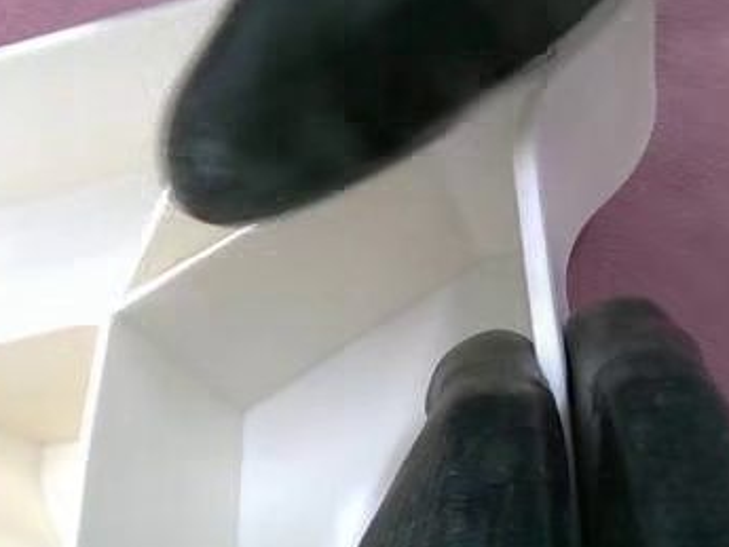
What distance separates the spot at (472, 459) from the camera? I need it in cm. 6.4
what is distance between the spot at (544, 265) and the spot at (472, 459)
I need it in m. 0.051
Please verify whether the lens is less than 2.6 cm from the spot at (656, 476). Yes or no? no
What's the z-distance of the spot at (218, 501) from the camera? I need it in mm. 151
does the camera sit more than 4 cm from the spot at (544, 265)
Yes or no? yes
